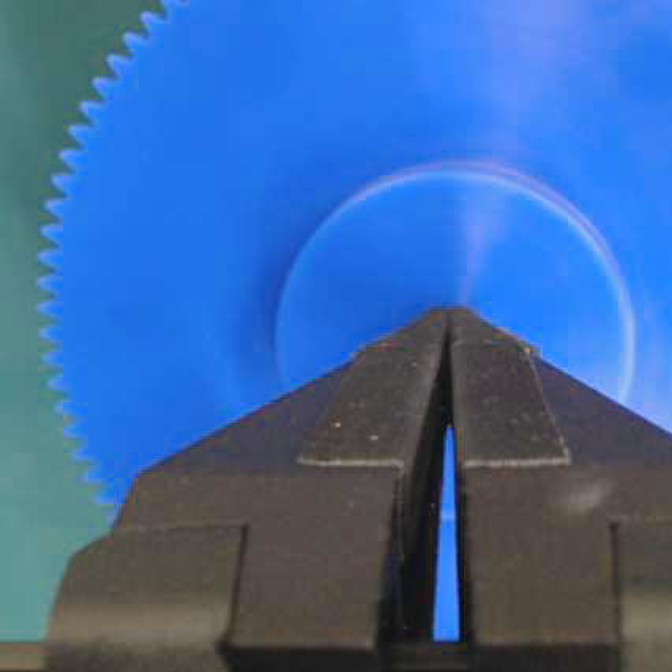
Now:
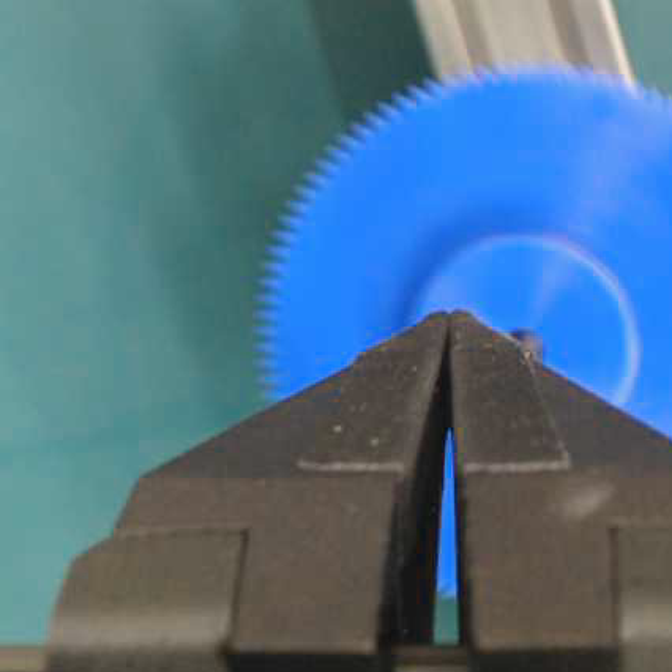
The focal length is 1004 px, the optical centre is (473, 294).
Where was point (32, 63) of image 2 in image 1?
out of view
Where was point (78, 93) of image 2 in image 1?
out of view
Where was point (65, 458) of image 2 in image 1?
out of view
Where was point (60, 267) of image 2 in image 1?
out of view
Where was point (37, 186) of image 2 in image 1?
out of view
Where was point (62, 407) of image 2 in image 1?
out of view
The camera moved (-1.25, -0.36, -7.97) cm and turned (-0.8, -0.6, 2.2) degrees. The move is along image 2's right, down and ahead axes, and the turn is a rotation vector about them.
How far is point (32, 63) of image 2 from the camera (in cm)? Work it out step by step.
Same point in image 1: out of view, so can't triangulate
Estimated depth: about 36.9 cm
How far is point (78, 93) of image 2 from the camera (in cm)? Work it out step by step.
Same point in image 1: out of view, so can't triangulate
Estimated depth: about 36.8 cm
